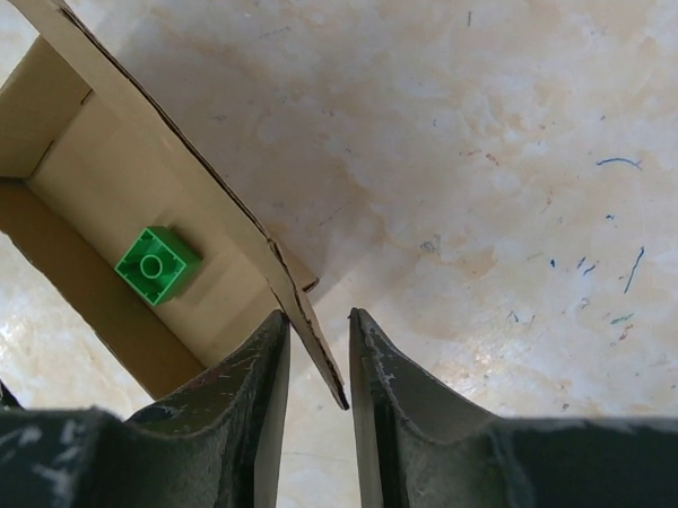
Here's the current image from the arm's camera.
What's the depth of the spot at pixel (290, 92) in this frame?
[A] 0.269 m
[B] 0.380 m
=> A
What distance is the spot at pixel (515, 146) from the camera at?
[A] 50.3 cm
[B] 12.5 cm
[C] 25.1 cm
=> C
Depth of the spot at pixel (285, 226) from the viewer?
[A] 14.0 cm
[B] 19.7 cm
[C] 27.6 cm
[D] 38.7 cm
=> C
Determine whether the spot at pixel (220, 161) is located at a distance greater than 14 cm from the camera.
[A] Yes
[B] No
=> A
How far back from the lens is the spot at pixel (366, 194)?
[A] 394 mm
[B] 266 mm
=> B
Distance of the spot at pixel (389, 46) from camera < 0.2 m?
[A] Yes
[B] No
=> B
